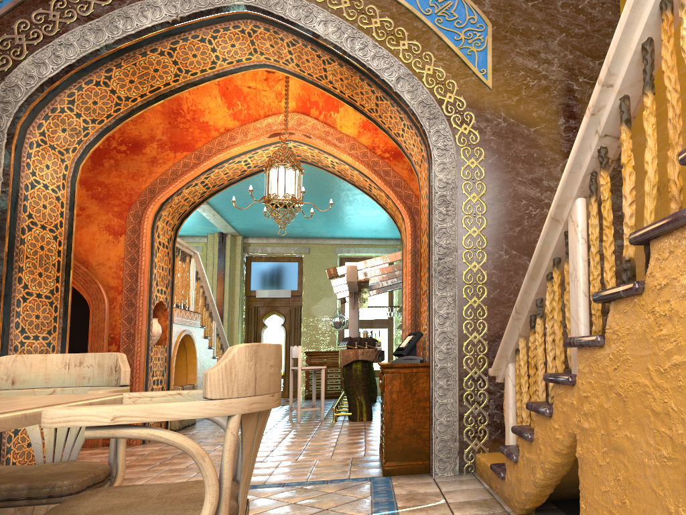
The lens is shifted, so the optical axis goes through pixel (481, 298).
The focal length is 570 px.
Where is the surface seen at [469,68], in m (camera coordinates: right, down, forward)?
(-0.15, -2.31, 5.74)

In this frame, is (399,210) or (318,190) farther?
(318,190)

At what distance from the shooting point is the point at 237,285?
15.2 metres

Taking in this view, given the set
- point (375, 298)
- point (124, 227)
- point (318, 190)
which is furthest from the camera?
point (375, 298)

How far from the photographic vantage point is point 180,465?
6.15 m

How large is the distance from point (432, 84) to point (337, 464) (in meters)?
3.98

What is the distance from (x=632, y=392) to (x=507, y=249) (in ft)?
11.6

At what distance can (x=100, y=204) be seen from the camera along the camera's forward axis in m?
7.89

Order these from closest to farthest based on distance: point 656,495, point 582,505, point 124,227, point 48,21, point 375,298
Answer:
1. point 656,495
2. point 582,505
3. point 48,21
4. point 124,227
5. point 375,298

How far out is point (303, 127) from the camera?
8.40 meters

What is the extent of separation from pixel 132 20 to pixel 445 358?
4.15 m

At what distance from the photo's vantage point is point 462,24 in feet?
18.9

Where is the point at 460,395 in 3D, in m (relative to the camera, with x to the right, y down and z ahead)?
(-0.17, 0.93, 5.42)

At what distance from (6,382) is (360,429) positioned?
628cm

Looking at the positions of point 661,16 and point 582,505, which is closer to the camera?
point 661,16

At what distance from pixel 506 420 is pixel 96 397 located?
2972mm

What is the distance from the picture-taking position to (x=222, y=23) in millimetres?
5453

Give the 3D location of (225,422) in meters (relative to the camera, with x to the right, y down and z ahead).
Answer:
(-0.98, 0.48, 2.21)

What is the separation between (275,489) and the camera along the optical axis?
4.90m

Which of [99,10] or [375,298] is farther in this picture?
[375,298]

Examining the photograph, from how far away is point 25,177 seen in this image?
16.6 ft

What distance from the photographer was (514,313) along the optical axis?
3942 millimetres

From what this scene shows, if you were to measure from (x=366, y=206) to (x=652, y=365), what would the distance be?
1141cm
